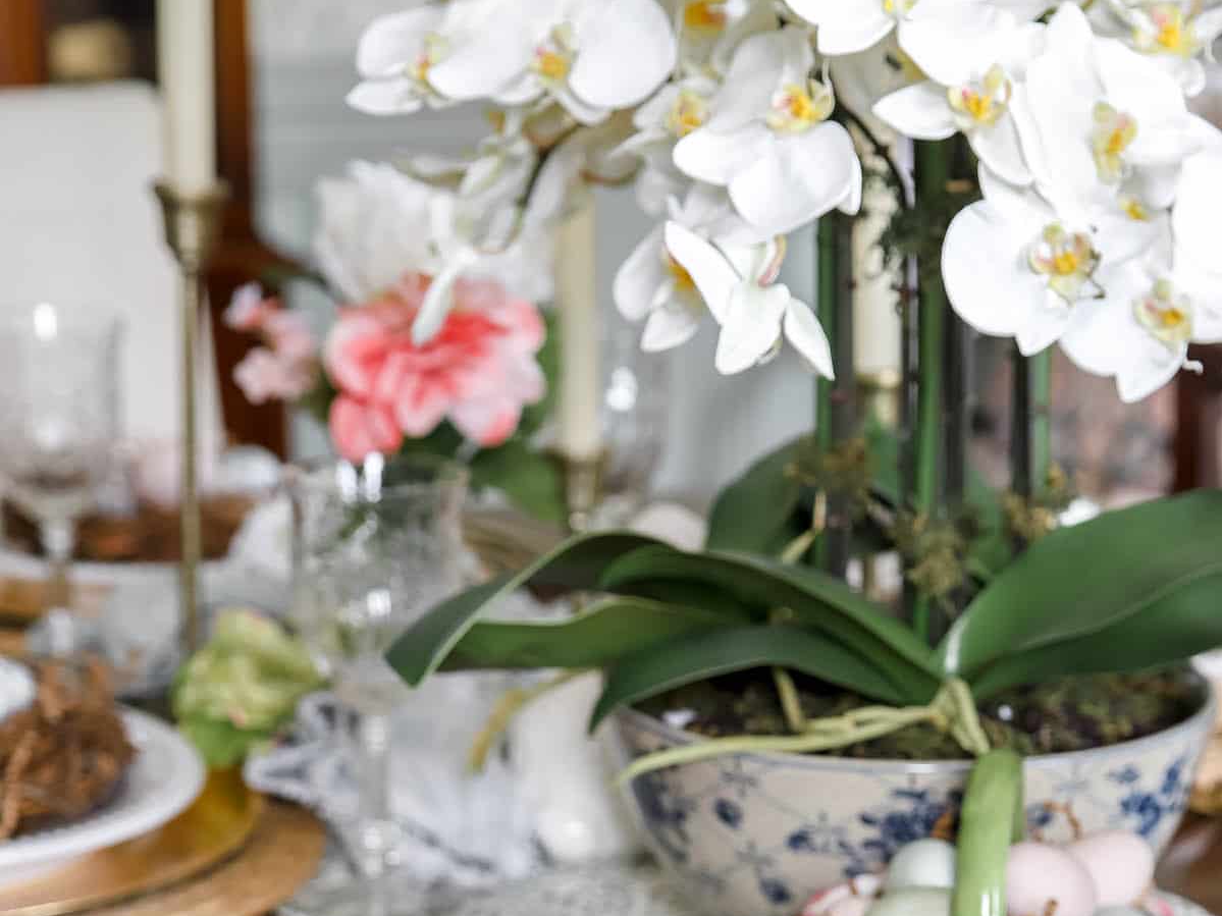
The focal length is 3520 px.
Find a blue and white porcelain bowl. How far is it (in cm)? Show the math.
Pixel: (867, 815)
Edge pixels: (653, 846), (1197, 768)
Span in pixels = √((1197 − 653)² + (846 − 768)²) = 550 px
Physical span ≈ 24.6 cm
Distance from the camera = focal length × physical span / span in pixels = 3520 × 24.6 / 550 = 157.4 cm
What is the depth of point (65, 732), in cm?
176.4
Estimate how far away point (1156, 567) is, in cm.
157.1
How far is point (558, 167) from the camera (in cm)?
164.8
